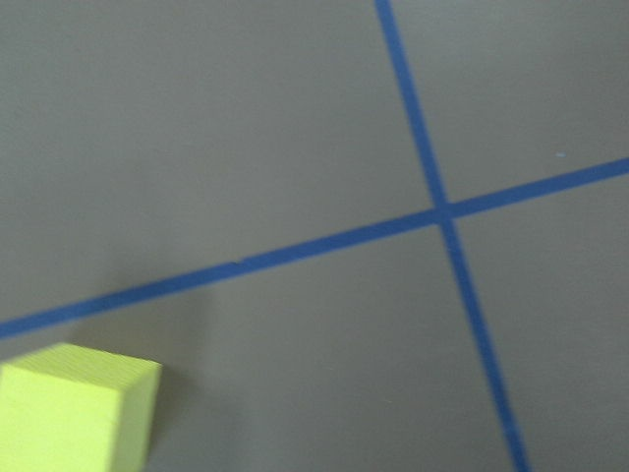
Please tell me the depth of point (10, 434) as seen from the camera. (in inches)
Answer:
8.5 inches
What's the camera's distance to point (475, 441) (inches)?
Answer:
11.1 inches
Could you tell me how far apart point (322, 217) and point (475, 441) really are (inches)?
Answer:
6.6 inches
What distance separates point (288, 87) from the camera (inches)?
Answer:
11.4 inches
